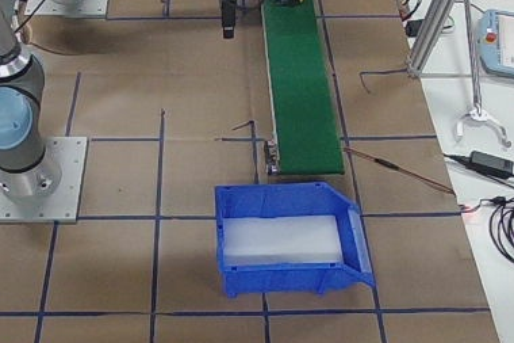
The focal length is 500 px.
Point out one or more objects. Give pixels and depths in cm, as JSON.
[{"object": "red black wire pair", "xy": [383, 163], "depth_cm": 125.6}, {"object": "reacher grabber tool", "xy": [476, 113], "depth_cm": 142.4}, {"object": "black power adapter", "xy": [499, 166], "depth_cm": 131.5}]
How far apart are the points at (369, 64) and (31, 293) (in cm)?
111.1
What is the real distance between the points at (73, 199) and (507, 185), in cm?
111.4
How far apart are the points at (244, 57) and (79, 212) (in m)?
0.674
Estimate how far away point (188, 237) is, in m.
1.153
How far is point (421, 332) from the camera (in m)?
1.033
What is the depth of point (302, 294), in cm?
108.2
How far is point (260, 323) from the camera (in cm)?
105.1
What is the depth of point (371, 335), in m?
1.034
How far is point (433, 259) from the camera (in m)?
1.119
